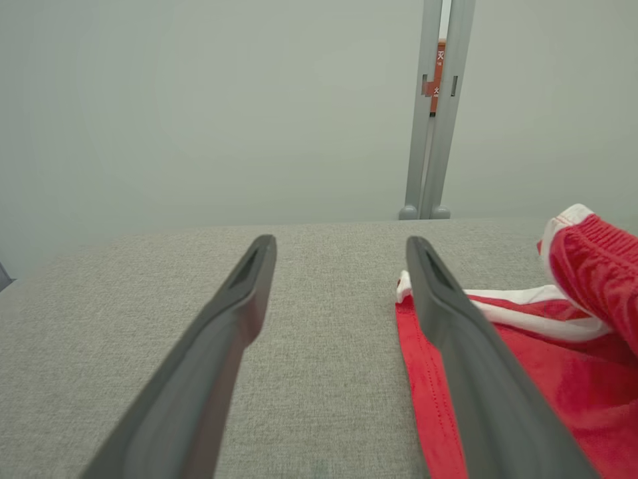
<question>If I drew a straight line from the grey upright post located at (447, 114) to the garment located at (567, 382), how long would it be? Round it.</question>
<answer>21 in</answer>
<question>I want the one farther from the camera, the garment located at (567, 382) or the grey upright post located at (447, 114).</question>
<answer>the grey upright post</answer>
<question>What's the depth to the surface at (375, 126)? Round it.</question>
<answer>24 in</answer>
